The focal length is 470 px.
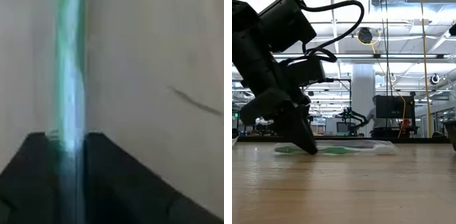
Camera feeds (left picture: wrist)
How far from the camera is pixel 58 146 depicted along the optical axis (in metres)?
0.111

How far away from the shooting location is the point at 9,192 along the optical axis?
7.5 centimetres

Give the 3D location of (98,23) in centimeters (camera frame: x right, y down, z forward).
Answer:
(-0.4, -2.2, 11.7)

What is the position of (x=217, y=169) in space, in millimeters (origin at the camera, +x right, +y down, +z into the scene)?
(23, 13, 113)

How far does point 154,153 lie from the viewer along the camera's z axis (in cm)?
11.3

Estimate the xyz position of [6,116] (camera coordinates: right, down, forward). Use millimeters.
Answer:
(-26, 1, 114)

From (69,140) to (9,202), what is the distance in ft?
0.134

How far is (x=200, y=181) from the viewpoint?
113 mm

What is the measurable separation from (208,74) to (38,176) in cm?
5.3

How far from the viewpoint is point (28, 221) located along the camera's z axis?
0.219ft

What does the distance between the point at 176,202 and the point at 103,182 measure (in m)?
0.014

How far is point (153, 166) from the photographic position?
11.3cm

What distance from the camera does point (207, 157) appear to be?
113 millimetres

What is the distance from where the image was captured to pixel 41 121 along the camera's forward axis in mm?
114

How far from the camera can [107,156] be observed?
95 mm
